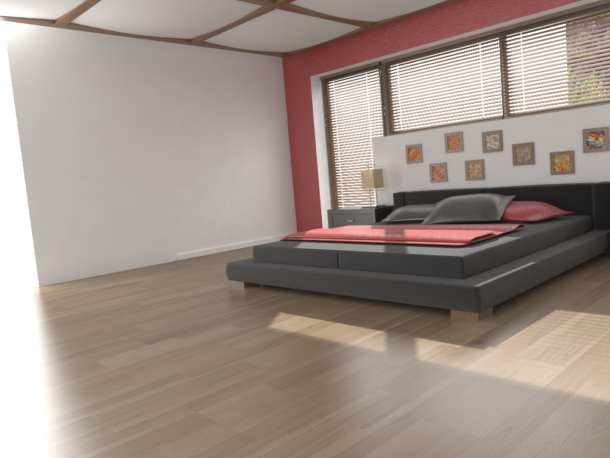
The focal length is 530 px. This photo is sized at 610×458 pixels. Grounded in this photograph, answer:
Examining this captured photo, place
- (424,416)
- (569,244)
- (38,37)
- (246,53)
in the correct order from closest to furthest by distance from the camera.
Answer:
(424,416), (569,244), (38,37), (246,53)

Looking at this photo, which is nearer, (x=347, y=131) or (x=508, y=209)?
(x=508, y=209)

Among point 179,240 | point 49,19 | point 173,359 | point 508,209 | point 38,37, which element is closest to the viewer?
point 173,359

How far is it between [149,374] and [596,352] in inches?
75.3

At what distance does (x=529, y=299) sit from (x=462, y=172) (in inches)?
98.0

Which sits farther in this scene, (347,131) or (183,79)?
(347,131)

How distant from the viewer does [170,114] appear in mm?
5972

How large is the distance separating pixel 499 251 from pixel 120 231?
12.9 ft

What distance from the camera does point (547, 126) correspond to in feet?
15.4

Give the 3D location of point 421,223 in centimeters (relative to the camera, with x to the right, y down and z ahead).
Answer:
(104, -5, 473)

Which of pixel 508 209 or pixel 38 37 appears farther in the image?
pixel 38 37

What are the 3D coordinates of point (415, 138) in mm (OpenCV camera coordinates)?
(1189, -977, 5682)

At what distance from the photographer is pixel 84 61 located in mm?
5297

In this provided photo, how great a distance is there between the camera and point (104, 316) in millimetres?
3569

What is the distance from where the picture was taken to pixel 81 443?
1.75 m

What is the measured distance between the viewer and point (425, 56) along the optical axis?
19.1 feet

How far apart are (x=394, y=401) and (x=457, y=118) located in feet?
14.2

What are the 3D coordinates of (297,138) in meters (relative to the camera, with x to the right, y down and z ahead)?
(-0.10, -1.22, 7.11)

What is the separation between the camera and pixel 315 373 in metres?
2.21

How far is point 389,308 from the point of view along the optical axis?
3155 millimetres

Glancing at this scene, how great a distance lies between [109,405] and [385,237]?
2.21m

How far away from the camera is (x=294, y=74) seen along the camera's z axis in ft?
23.0

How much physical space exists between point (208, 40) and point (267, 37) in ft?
2.20
